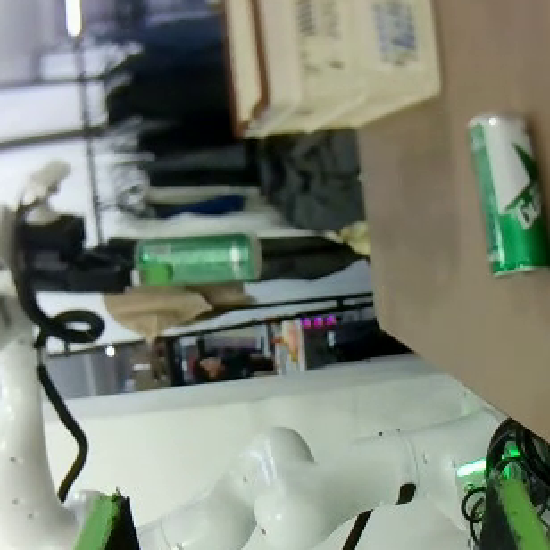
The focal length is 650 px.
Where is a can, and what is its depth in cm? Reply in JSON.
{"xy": [518, 236], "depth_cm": 48.8}
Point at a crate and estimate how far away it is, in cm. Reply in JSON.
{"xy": [331, 34], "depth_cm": 64.7}
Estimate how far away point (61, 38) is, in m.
2.42
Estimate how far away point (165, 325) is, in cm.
184.0
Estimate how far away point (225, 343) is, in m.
2.53
